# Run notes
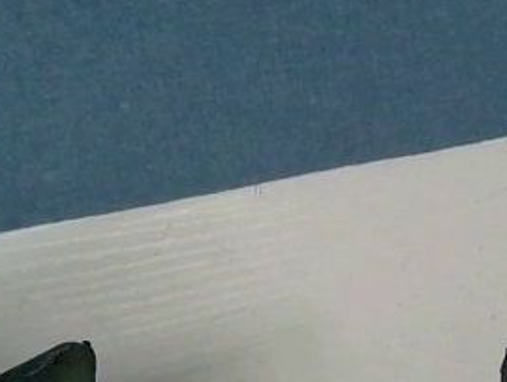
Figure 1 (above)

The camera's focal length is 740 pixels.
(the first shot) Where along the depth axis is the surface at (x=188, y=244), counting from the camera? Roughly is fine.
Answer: Looks like 0.29m.
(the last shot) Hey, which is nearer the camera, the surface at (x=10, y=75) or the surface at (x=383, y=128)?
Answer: the surface at (x=10, y=75)
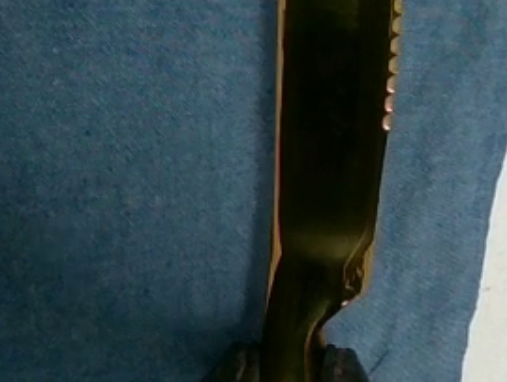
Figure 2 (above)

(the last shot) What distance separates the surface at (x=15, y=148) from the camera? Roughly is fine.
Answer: Looks like 0.11m.
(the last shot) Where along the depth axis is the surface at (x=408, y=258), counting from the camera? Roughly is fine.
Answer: It's about 0.16m away.
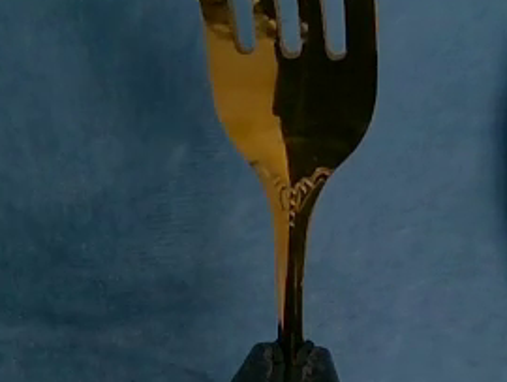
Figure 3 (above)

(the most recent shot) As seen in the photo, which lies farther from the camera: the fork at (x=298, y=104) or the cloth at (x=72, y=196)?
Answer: The cloth is further.
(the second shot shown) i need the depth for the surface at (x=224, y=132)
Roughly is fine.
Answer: Depth: 0.13m.
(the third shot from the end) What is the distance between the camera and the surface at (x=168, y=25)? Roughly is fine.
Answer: I'd estimate 0.28m.
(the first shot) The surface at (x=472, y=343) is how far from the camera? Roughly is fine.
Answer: It's 0.34m away.
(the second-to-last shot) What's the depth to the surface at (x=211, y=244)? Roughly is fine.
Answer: Estimated at 0.13m.
